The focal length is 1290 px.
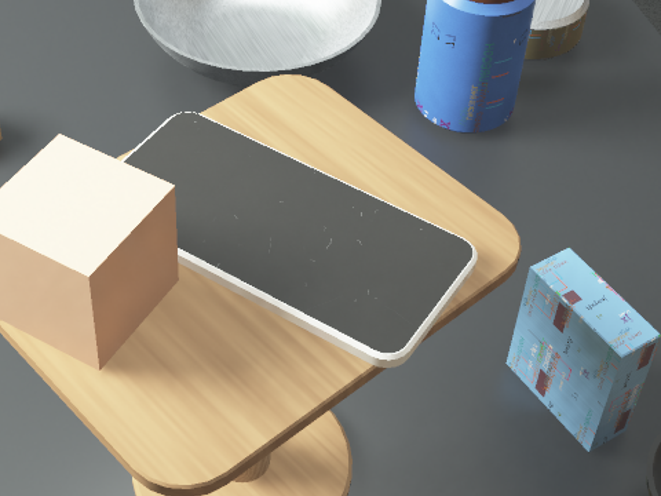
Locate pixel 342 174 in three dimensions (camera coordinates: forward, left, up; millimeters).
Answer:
(581, -5, 33)

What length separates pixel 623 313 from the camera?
64.5cm

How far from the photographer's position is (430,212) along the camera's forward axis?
567 millimetres

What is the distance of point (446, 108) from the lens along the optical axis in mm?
835

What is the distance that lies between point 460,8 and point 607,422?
0.265 m

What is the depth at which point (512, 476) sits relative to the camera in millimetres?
674

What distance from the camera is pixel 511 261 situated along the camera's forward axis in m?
0.550

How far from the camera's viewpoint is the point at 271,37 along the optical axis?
2.970ft

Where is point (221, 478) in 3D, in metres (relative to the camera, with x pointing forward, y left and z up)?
(0.470, 0.040, -0.084)

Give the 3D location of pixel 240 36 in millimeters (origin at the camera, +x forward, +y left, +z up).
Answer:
(904, 64, 150)

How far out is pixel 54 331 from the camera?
0.497 metres

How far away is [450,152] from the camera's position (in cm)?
84.0

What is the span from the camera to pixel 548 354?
0.682m
